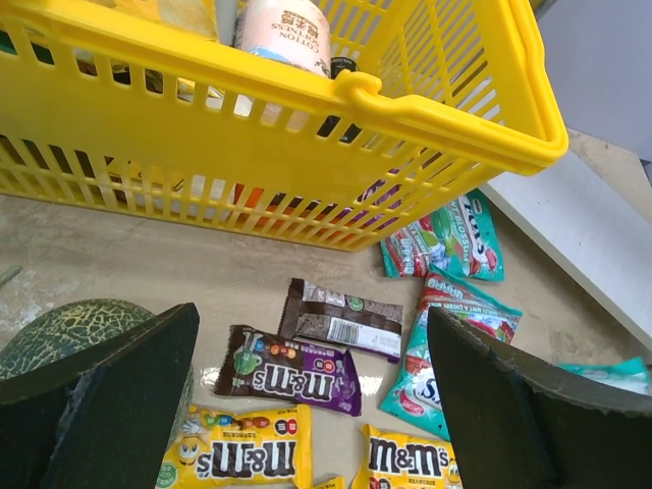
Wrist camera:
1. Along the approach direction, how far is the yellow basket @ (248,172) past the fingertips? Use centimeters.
approx. 15 centimeters
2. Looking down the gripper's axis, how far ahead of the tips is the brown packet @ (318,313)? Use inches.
approx. 5 inches
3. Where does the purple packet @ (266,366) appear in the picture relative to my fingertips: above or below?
below
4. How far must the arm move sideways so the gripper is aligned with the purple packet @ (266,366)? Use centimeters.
left: 5 centimeters
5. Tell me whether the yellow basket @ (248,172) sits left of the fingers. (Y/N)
Y
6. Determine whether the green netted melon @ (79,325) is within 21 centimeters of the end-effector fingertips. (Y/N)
Y
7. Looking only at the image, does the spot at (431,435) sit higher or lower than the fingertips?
lower
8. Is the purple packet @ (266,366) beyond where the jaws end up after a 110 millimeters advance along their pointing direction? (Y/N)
N
